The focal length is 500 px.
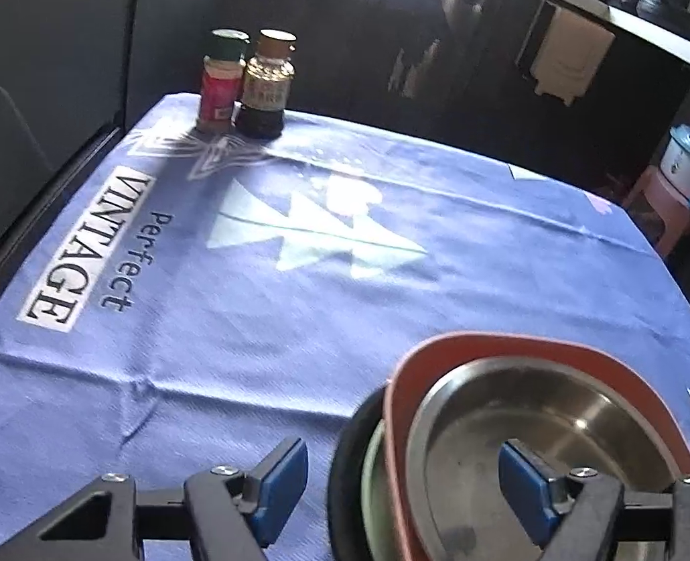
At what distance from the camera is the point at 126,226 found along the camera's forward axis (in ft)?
1.092

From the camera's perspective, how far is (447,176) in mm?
505

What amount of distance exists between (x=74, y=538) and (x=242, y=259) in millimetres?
268

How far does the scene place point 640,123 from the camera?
1.441m

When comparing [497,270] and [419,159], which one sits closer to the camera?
[497,270]

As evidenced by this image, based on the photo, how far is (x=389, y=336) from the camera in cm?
31.2

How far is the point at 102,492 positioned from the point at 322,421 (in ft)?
0.568

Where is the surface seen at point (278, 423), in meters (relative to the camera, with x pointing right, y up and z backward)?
(-0.034, -0.071, -0.245)

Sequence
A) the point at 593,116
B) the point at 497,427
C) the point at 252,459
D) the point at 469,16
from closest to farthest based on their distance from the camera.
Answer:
the point at 497,427 < the point at 252,459 < the point at 469,16 < the point at 593,116

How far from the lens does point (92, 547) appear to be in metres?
0.065

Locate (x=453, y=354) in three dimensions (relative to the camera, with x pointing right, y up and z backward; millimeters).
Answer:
(40, -27, -183)

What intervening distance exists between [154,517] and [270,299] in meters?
0.228

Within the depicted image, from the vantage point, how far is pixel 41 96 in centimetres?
44.8

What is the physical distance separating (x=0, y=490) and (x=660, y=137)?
1899 mm

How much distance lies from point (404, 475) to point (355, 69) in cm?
149.6

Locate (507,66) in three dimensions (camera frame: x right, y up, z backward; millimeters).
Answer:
(481, 674, -1402)

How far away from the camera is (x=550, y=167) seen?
5.216ft

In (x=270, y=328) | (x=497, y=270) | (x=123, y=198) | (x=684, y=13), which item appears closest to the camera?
(x=270, y=328)

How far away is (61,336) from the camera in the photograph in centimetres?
24.8

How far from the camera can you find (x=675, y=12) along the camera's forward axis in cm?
100.1

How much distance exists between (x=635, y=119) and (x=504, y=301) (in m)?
1.474

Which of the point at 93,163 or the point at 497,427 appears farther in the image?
the point at 93,163

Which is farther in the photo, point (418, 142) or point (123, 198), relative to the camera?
point (418, 142)
